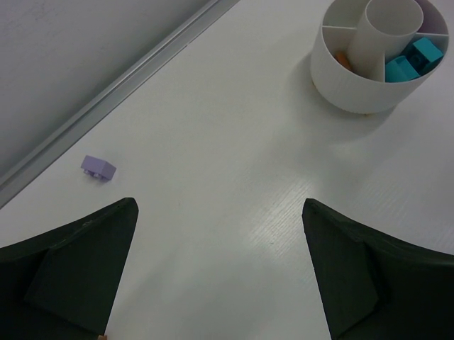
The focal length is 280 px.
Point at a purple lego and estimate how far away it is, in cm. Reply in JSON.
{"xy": [96, 168], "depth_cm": 36.3}
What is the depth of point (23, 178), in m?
0.418
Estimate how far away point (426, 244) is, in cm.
33.8
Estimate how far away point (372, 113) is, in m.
0.394
